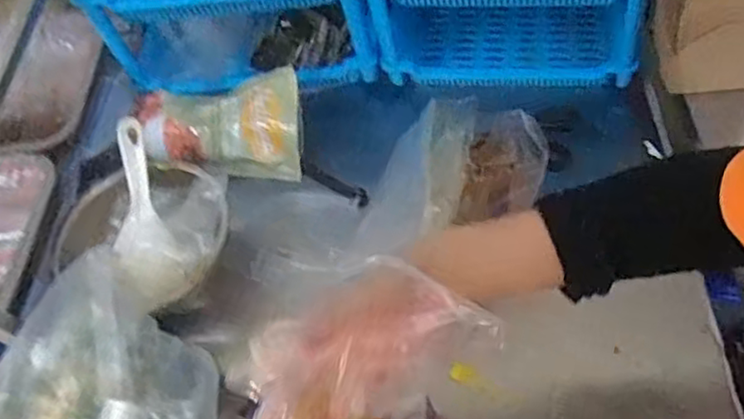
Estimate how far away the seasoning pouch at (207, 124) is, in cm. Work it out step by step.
Opposite edges: (134, 115), (301, 116)
Physical size ≈ 19.7 cm
Size in pixels = √((301 − 134)² + (116 − 115)²) = 167 px
Focal length ≈ 660 px
Depth = focal length × physical size / size in pixels = 660 × 19.7 / 167 = 77.9 cm
